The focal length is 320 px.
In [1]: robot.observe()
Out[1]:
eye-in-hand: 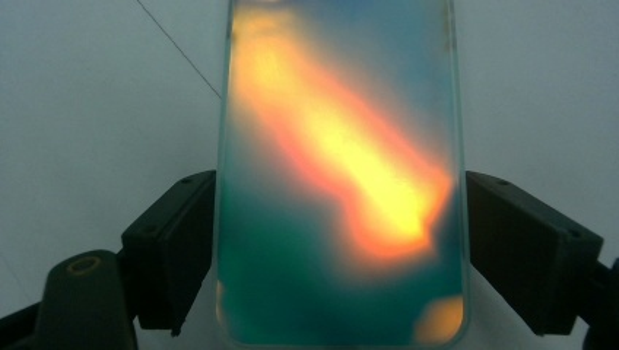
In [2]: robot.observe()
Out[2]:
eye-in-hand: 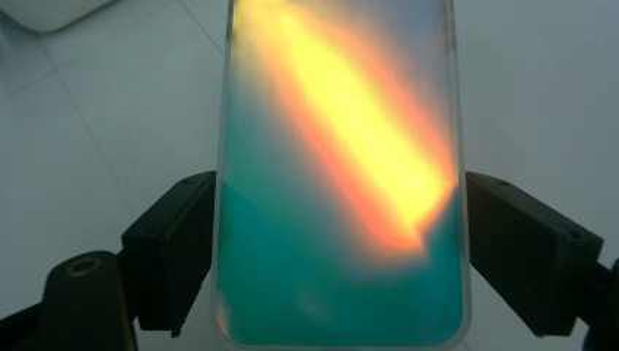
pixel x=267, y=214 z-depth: 8.0 centimetres
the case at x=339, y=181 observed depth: 8.2 centimetres
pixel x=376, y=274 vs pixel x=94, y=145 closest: pixel x=376, y=274
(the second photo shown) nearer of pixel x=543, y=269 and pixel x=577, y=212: pixel x=543, y=269
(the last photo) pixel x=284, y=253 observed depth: 7.9 centimetres
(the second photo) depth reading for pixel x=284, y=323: 7.7 centimetres
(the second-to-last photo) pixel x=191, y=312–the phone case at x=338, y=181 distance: 5.1 centimetres
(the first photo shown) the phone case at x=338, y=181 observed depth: 8.0 centimetres
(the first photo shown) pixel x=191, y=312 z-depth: 8.1 centimetres
